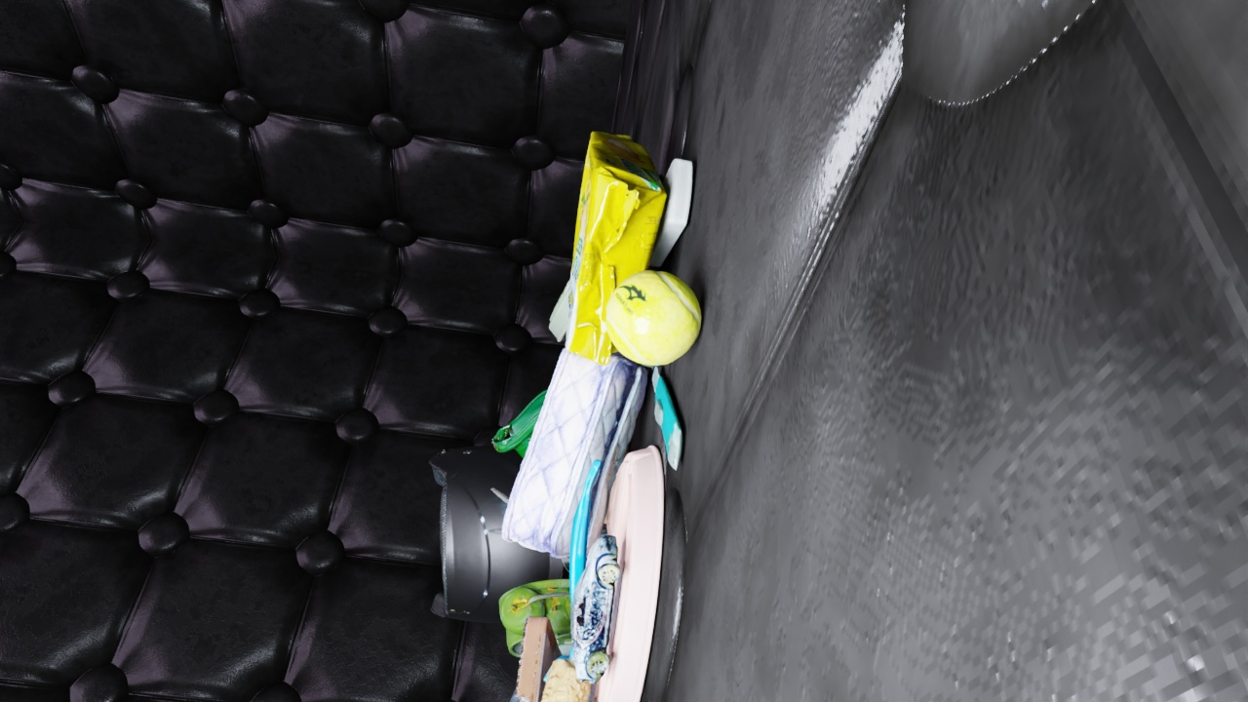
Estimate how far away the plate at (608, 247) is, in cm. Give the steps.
Opposite edges: (631, 159), (586, 358)
Physical size parallel to the image plane: about 24.2 cm
Size in the image = sqrt((631 - 586)^2 + (358 - 159)^2) = 204 px
Focal length: about 890 px
Depth = focal length * physical size / size in the image = 890 * 24.2 / 204 = 105.6 cm
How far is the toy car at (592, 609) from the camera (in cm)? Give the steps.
Opposite edges: (603, 534), (585, 680)
Physical size parallel to the image plane: about 10.7 cm
Size in the image = sqrt((603 - 585)^2 + (680 - 534)^2) = 147 px
Depth = focal length * physical size / size in the image = 890 * 10.7 / 147 = 64.8 cm
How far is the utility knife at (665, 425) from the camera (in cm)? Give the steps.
Opposite edges: (652, 372), (679, 463)
Physical size parallel to the image plane: about 7.4 cm
Size in the image = sqrt((679 - 652)^2 + (463 - 372)^2) = 95 px
Depth = focal length * physical size / size in the image = 890 * 7.4 / 95 = 69.3 cm
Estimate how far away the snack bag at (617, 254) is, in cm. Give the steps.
Opposite edges: (631, 137), (598, 363)
Physical size parallel to the image plane: about 20.6 cm
Size in the image = sqrt((631 - 598)^2 + (363 - 137)^2) = 228 px
Depth = focal length * physical size / size in the image = 890 * 20.6 / 228 = 80.4 cm
